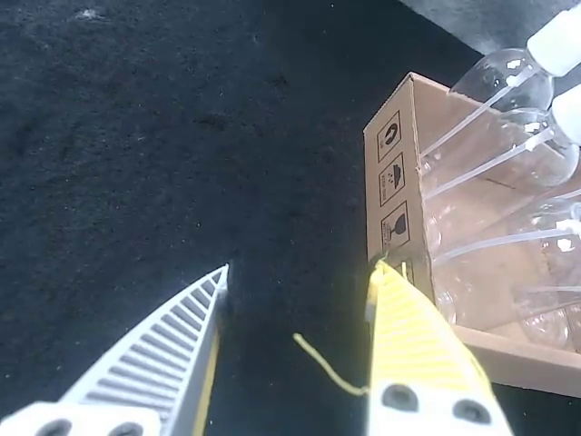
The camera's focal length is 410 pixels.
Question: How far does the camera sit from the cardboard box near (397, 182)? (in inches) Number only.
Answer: 8.7

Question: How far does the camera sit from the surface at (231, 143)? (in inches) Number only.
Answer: 9.4

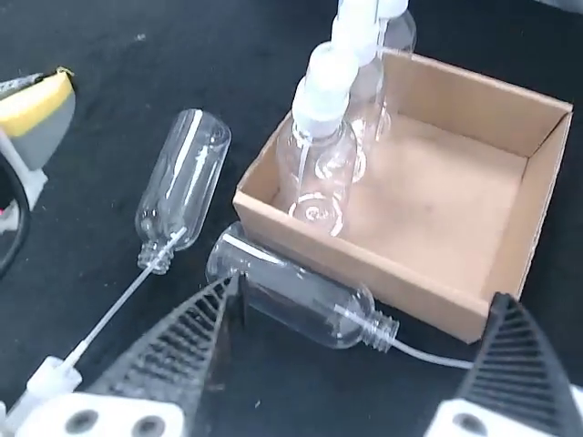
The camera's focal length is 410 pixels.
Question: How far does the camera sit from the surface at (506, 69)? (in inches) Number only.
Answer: 13.1

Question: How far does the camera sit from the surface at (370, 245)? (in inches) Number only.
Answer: 10.8

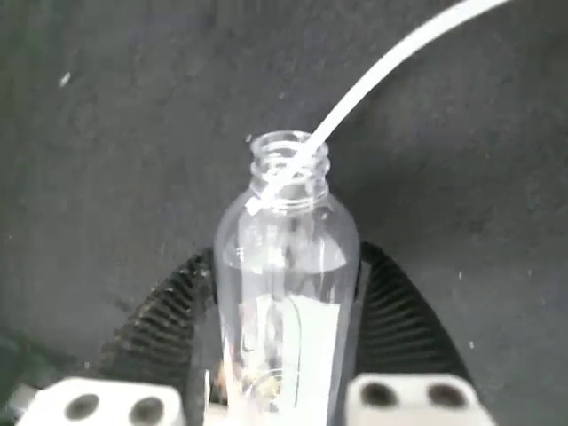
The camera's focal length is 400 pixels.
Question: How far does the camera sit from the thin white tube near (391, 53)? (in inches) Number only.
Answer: 4.2

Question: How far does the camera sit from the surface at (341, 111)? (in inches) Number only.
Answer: 4.6

